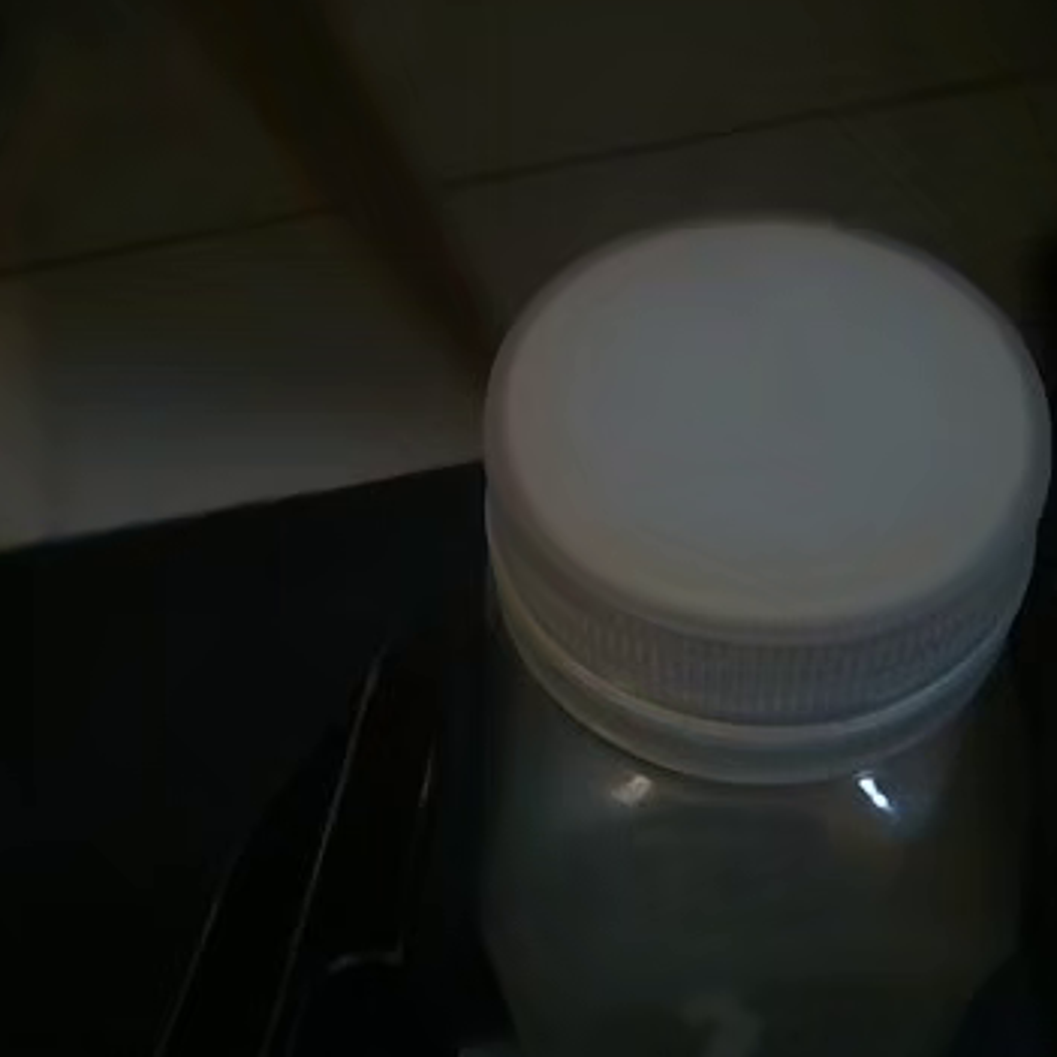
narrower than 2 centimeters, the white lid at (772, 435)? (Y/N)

N.

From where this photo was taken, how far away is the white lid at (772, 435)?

~7.6 centimeters.

